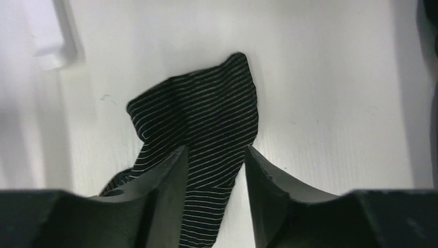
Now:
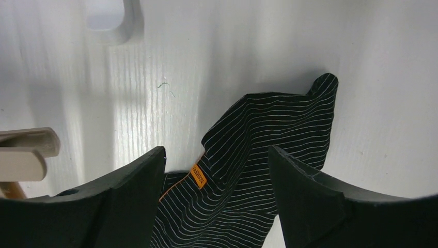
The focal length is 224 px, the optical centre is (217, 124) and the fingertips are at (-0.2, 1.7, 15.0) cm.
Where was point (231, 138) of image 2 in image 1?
[163, 116]
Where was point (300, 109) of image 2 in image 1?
[218, 80]
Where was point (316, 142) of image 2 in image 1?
[245, 113]
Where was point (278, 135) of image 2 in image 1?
[208, 110]
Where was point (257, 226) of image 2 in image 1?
[210, 204]
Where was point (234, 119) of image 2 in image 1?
[161, 98]
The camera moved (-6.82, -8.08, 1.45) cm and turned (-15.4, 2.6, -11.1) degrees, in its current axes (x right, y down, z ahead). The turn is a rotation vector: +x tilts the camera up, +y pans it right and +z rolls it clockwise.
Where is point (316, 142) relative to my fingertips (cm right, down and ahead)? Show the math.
In image 1: (245, 113)
Lens distortion: small
With the camera's turn undone = (245, 113) rotated by (15.4, -2.6, 11.1) degrees = (243, 56)
Parallax in y = 56 - 142 = -86 px
Pixels from centre = 56 - 124 = -68 px
Depth = (focal length * move down - pixels from centre * move ahead) / parallax = (224 * (-8.08) - (-68) * 1.45) / (-86) = (-1809.92 - (-98.6)) / (-86) = -1711.32 / (-86) = 19.9 cm
Right of the camera = (x - centre x) * depth / focal length = (316 - 217) * 19.9 / 224 = 8.8 cm
Down from the camera = (y - centre y) * depth / focal length = (142 - 124) * 19.9 / 224 = 1.6 cm
From the fingertips = (right, down, depth) - fingertips = (8.8, 1.6, 19.9) - (-0.2, 1.7, 15.0) = (9.0, -0.1, 4.9) cm
Between the fingers? no
